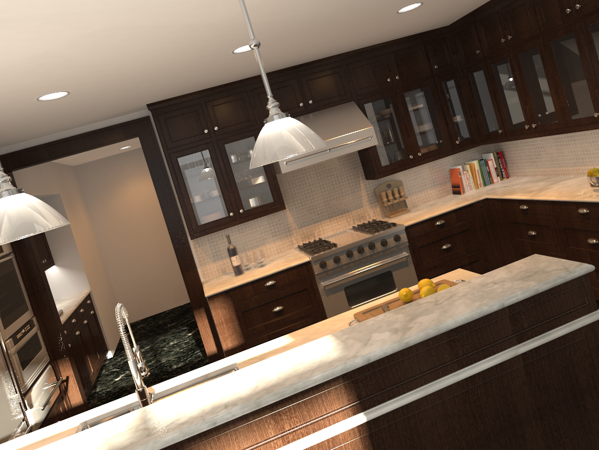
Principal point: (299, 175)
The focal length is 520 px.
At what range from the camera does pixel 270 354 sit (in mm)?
2532

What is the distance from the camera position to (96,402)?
16.9 feet

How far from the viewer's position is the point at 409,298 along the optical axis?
258 cm

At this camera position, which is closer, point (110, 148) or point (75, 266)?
point (75, 266)

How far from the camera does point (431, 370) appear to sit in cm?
182

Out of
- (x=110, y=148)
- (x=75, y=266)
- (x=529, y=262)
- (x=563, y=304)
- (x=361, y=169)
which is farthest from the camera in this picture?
(x=110, y=148)

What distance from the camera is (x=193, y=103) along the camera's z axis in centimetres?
461

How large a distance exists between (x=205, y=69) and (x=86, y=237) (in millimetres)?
4470

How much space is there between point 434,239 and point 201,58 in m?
2.71

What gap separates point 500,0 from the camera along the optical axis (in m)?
4.39

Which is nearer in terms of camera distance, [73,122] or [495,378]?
[495,378]

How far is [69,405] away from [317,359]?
3701 millimetres

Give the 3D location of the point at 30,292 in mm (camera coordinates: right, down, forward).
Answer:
(-2319, 1002, 4446)

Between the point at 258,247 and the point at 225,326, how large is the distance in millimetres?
915

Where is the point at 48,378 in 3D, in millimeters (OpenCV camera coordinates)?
(-2041, 1648, 4206)

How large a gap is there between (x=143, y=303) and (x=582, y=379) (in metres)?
7.22

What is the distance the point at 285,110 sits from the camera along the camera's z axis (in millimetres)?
4800

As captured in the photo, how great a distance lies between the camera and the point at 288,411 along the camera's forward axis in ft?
5.61

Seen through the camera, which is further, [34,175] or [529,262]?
[34,175]

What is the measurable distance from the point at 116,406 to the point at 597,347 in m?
2.12

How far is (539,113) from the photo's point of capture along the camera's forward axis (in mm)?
4354

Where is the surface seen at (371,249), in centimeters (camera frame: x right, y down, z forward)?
(63, 65, 457)

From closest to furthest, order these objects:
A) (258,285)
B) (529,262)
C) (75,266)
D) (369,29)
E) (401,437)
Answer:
(401,437), (529,262), (369,29), (258,285), (75,266)
